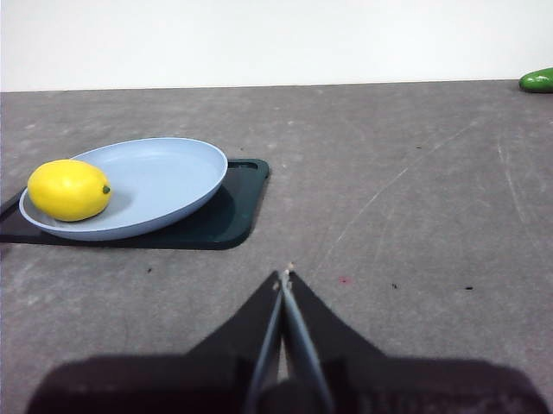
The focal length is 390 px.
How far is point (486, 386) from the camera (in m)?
0.053
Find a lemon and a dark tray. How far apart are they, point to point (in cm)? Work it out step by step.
Lemon: at (70, 190), depth ≈ 34.4 cm
Dark tray: at (221, 224), depth ≈ 36.4 cm
Gap across the image ≈ 13.3 cm
Depth gap = 36.4 − 34.4 = 2.0 cm
Straight-line distance = √(gap across the image² + depth gap²) = √(13.3² + 2.0²) = 13.4 cm
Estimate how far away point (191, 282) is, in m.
0.309
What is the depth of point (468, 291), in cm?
28.4
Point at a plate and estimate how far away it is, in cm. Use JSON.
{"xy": [162, 178], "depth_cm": 43.3}
